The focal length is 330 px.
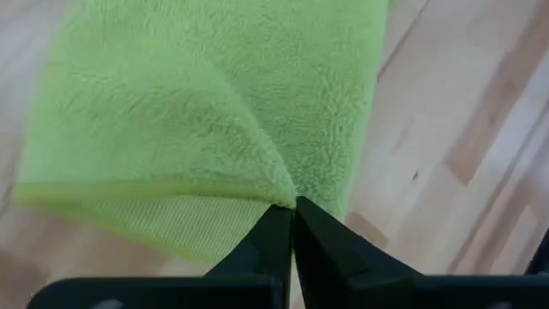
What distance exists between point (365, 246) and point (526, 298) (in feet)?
0.119

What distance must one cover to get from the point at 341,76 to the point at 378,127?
0.078 m

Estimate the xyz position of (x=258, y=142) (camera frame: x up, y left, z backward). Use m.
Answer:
(0.005, 0.006, -0.129)

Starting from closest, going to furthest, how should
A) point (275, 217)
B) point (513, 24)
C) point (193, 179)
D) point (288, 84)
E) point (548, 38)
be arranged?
point (275, 217) < point (193, 179) < point (288, 84) < point (513, 24) < point (548, 38)

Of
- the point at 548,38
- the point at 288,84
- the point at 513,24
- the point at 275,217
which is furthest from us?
the point at 548,38

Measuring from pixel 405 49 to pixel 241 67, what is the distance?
0.130 m

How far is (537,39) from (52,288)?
374 millimetres

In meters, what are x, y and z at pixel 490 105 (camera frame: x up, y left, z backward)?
(0.040, -0.175, -0.272)

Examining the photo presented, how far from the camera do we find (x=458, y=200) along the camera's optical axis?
270mm

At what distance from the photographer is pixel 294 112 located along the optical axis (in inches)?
5.76

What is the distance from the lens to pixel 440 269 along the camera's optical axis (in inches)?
10.71

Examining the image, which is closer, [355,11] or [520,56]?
[355,11]

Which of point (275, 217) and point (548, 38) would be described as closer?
point (275, 217)

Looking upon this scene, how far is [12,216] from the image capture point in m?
0.135

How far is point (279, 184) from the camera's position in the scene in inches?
4.75

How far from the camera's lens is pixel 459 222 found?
27.4 centimetres

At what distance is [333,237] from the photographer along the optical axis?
0.076 metres

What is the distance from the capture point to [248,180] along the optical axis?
122 millimetres

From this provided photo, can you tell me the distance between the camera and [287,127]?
14.3cm

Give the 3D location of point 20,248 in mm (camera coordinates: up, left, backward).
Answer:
(-42, 113, -138)

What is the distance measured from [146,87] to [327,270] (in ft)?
0.351

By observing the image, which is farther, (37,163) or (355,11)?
(355,11)

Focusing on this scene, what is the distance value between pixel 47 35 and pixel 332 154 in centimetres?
13.1
